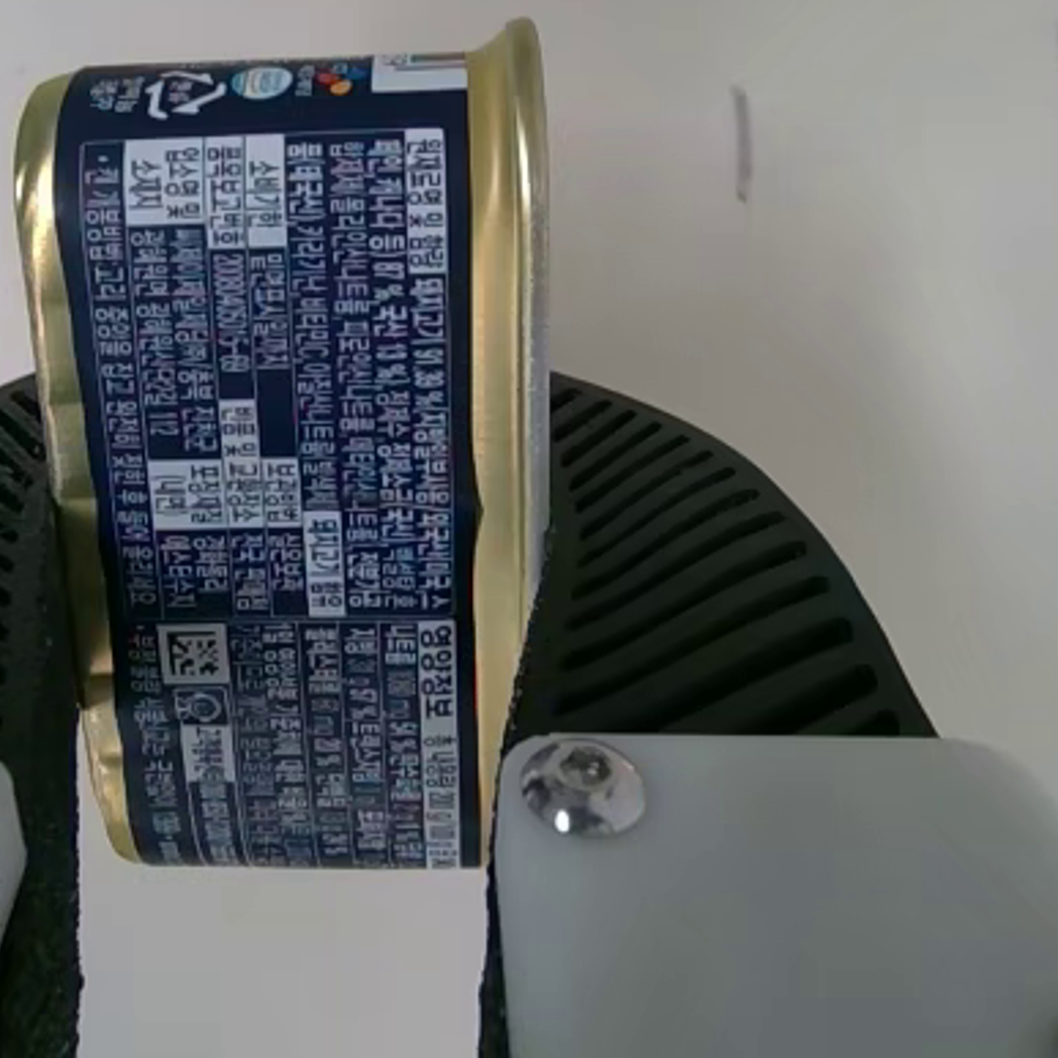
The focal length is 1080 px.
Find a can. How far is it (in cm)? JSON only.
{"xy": [282, 252], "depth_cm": 9.4}
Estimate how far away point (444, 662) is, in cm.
10.3
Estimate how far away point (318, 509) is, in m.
0.100
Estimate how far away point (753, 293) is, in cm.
23.1
